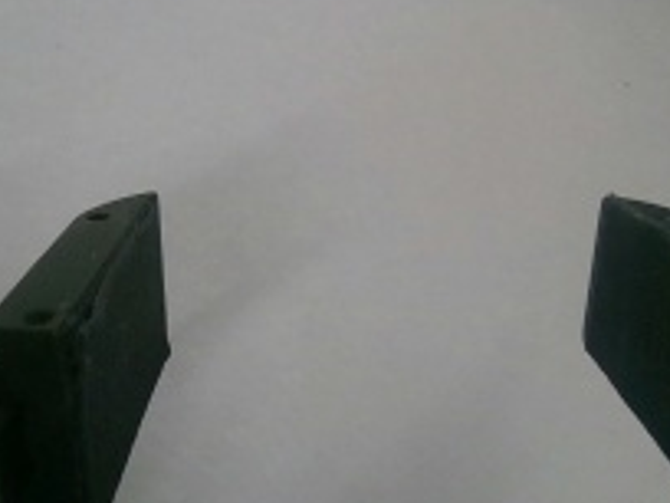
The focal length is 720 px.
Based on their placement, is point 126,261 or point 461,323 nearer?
point 126,261

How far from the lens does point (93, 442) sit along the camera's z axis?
73 millimetres

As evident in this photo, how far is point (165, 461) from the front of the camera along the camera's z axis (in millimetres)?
136

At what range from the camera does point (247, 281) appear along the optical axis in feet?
0.519

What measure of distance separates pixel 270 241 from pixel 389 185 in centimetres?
3.9

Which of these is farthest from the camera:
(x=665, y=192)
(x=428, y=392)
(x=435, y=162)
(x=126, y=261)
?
(x=665, y=192)

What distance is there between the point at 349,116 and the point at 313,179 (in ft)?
0.078

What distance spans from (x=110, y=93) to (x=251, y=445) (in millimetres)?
83

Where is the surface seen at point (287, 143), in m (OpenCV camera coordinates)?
(-0.012, -0.027, 0.177)

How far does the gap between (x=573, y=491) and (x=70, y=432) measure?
143 mm

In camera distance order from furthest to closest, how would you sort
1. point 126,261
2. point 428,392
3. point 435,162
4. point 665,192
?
point 665,192 → point 435,162 → point 428,392 → point 126,261

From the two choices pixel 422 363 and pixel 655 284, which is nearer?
pixel 655 284

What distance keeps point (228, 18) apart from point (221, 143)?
38mm

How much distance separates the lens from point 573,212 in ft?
0.711

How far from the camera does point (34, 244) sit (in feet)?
0.456

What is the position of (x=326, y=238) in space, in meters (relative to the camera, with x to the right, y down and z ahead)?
(-0.002, -0.003, 0.172)

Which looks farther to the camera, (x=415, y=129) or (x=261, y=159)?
(x=415, y=129)

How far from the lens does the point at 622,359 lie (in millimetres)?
103

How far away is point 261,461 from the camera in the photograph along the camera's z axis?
14.5 cm

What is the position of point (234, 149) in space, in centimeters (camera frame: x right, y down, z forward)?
(-2.4, -2.4, 16.9)

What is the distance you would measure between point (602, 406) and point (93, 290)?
0.514 ft

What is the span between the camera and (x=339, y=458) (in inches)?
6.03

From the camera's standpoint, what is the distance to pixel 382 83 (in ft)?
0.654
